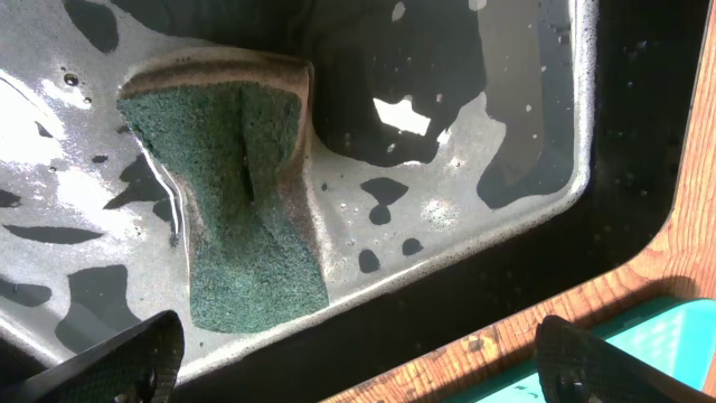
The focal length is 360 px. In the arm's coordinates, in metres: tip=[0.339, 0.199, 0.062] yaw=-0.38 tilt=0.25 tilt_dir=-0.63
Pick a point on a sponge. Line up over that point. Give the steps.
Sponge: at (213, 104)
Spot straight below the gripper: (319, 209)
Gap right in the image ≈ -0.029 m
Gap up in the image ≈ 0.053 m
Image right, in the arm's axes = (cos(yaw), sin(yaw)) = (cos(-0.38), sin(-0.38)) = (0.929, -0.371)
Image up, in the arm's axes = (-sin(yaw), cos(yaw)) = (0.371, 0.929)
Move = gap right × image right + gap up × image up = -0.029 × (0.929, -0.371) + 0.053 × (0.371, 0.929) = (-0.007, 0.060) m
Goal = tip + move = (0.339, 0.199) + (-0.007, 0.060) = (0.332, 0.259) m
Distance to move = √((-0.007)² + 0.060²) = 0.060 m
Lined up before moving (within 0.02 m)? 0.060 ≥ 0.02, so no
